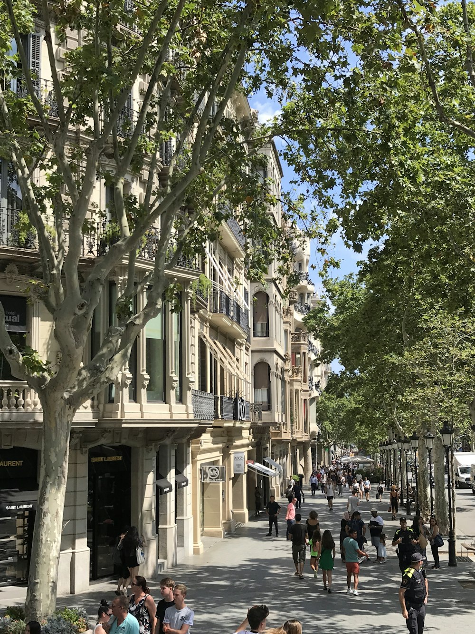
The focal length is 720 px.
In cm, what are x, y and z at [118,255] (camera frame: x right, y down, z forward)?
(-193, -100, 1165)

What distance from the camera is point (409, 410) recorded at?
32.5 meters

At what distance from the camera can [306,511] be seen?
40969mm

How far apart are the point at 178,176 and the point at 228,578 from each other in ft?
37.4

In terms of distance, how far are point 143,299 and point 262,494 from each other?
84.4 ft

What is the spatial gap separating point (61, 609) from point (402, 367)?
758 inches

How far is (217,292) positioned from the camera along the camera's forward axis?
28.8m

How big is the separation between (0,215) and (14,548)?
816 cm

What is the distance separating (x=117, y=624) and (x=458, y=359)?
1879 cm

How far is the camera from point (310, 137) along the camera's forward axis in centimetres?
1387

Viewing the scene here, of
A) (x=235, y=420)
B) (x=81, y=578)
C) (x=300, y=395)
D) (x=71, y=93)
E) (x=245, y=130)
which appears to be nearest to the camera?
(x=71, y=93)

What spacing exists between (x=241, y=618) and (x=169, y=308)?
9.54 m

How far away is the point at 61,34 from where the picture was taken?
12.8 metres

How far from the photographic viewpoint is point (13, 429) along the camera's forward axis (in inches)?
665

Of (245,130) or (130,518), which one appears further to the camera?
(130,518)

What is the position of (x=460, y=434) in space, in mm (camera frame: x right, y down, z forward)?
(20671, 10875, 66500)

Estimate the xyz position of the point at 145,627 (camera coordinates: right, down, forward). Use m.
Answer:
(-1.25, 4.18, 9.69)

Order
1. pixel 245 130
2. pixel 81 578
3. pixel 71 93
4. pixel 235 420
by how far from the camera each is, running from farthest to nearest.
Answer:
pixel 235 420, pixel 81 578, pixel 245 130, pixel 71 93

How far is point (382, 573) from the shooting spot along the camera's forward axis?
2056 cm

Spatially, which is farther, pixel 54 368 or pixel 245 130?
pixel 54 368

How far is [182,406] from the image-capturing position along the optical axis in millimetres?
21344

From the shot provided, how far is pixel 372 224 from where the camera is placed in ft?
52.1

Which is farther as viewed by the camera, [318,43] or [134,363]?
[134,363]
